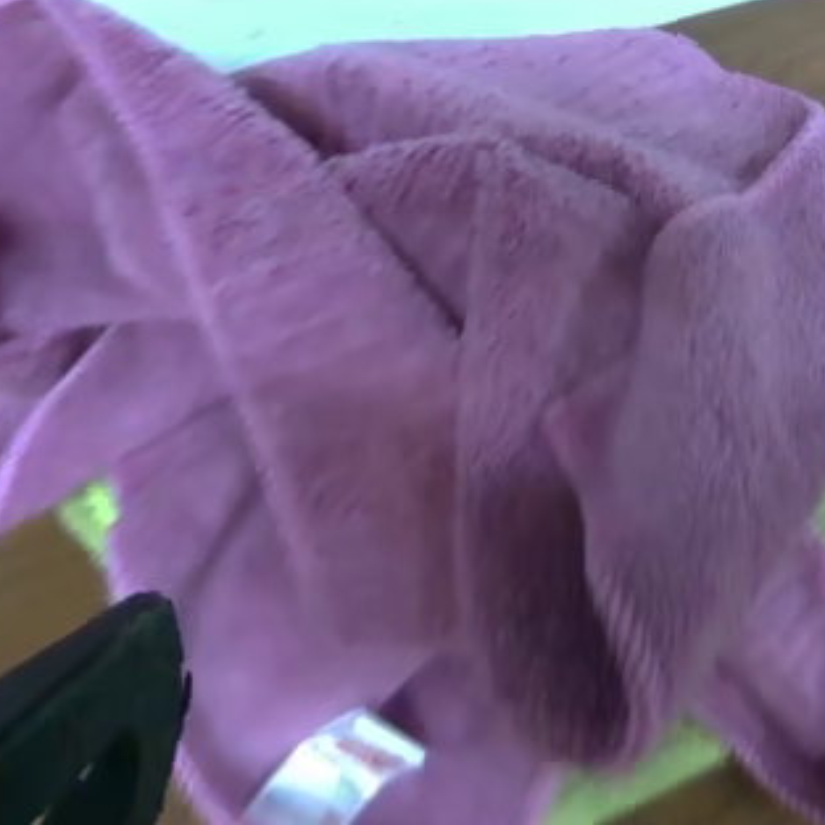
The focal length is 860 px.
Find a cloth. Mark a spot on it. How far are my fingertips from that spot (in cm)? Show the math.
Where the fingertips would meet: at (499, 661), depth: about 9.5 cm
Cloth: at (423, 296), depth: about 17.1 cm
Ahead = object depth - fingertip depth = 17.1 - 9.5 = 7.6 cm
Right of the fingertips: about -1.5 cm
Down from the fingertips: about -4.5 cm
Distance = sqrt(ahead^2 + right^2 + down^2) = sqrt(7.6^2 + (-1.5)^2 + (-4.5)^2) = 9.0 cm
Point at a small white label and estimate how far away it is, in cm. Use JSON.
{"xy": [359, 755], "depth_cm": 18.5}
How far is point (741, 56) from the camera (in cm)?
37.2
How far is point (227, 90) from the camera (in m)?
0.185
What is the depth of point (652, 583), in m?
0.124
